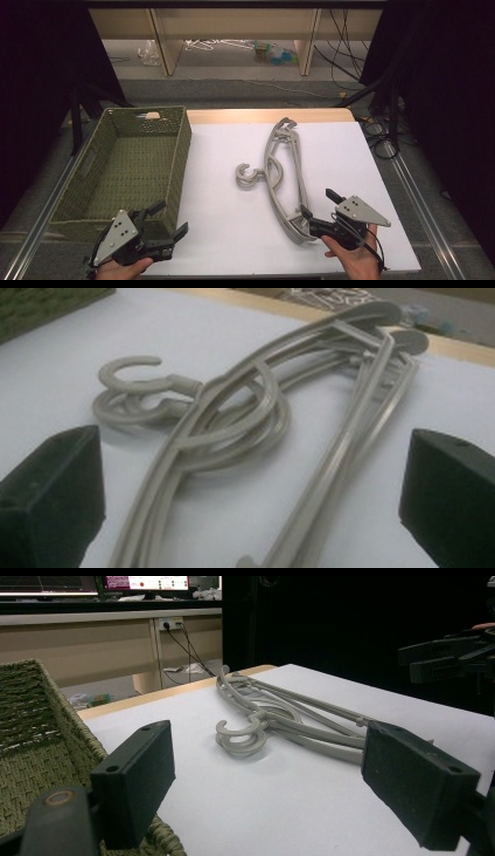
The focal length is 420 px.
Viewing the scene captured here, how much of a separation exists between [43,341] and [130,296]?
139 mm

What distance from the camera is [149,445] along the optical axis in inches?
11.55

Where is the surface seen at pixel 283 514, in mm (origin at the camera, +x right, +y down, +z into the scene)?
(21, 51, 252)

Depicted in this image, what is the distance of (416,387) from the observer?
371mm

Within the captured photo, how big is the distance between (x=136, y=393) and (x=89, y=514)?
0.782 ft

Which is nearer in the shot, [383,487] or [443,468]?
[443,468]

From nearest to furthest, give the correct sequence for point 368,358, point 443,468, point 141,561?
1. point 443,468
2. point 141,561
3. point 368,358

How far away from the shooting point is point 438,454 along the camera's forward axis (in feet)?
0.308

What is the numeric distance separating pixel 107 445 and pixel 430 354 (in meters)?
0.316

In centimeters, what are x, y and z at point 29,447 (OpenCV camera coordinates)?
(-15.3, 1.4, 28.4)

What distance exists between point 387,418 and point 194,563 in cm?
17.8

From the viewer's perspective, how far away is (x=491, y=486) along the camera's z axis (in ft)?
0.262

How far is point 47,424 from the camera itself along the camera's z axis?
304mm

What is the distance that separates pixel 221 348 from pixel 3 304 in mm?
214

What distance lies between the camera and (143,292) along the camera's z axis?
0.518 metres

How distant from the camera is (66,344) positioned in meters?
0.400

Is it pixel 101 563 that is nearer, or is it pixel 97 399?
pixel 101 563

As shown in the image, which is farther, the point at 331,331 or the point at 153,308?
the point at 153,308

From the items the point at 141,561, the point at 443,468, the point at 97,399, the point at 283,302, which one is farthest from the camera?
the point at 283,302

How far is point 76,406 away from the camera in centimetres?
32.3

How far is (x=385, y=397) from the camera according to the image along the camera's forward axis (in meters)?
0.330

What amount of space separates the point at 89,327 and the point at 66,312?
4.6 centimetres

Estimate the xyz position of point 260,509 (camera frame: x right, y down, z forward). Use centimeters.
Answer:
(0.7, 4.9, 25.5)
